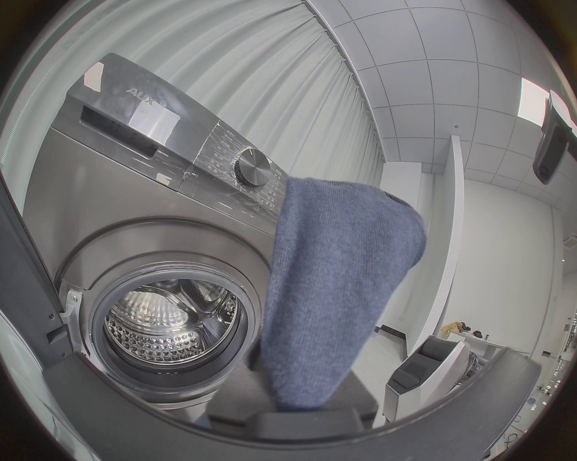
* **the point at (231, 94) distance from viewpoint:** 62.9 centimetres
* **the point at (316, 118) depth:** 109.1 centimetres
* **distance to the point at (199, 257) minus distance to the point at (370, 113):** -159.1 centimetres
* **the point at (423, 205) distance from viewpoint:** 222.3 centimetres
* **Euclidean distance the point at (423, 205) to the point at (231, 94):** 314.3 centimetres
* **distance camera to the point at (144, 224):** 15.5 centimetres
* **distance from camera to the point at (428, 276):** 188.6 centimetres
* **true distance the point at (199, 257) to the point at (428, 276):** 296.5 centimetres
